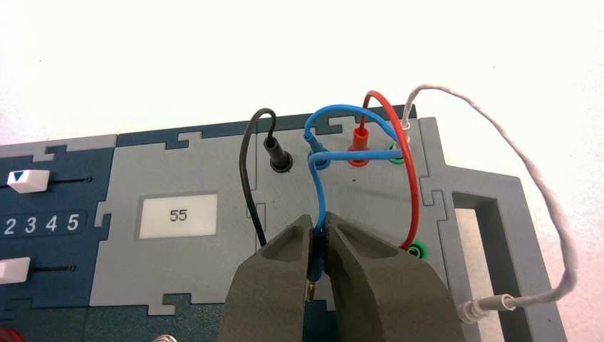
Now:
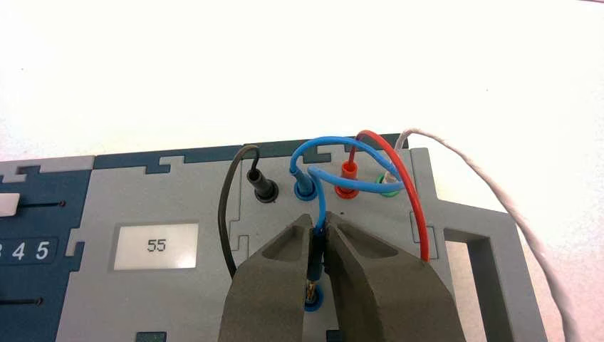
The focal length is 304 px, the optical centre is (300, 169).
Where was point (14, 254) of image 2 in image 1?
[47, 226]
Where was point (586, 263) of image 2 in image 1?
[594, 232]
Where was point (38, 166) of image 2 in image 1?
[64, 146]
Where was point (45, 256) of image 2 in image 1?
[75, 227]
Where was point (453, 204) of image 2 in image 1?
[460, 169]
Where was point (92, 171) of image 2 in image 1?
[115, 148]
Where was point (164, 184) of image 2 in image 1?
[184, 158]
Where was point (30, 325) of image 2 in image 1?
[66, 288]
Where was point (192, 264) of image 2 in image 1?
[213, 231]
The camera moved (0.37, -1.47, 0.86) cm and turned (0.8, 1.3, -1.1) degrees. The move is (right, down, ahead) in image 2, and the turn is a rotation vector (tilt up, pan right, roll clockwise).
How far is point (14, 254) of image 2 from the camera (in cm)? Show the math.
Match in image 1: (47, 226)
Lens distortion: small
Corrected for the turn = (47, 226) rotated by (-0.8, -1.3, 1.1) degrees = (33, 227)
Parallax in y = 227 − 254 = -27 px
Pixels from centre = 227 − 169 = 58 px
Depth = (focal length × move down − pixels from centre × move ahead) ÷ parallax = (304 × (-1.47) − 58 × 0.86) ÷ (-27) = (-446.88 − 49.88) ÷ (-27) = -496.76 ÷ (-27) = 18.4 cm
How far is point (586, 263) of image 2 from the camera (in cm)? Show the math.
Match in image 1: (594, 232)
Lens distortion: small
Corrected for the turn = (594, 232) rotated by (-0.8, -1.3, 1.1) degrees = (581, 241)
Parallax in y = 241 − 263 = -22 px
Pixels from centre = 241 − 169 = 72 px
Depth = (focal length × move down − pixels from centre × move ahead) ÷ parallax = (304 × (-1.47) − 72 × 0.86) ÷ (-22) = (-446.88 − 61.92) ÷ (-22) = -508.8 ÷ (-22) = 23.1 cm
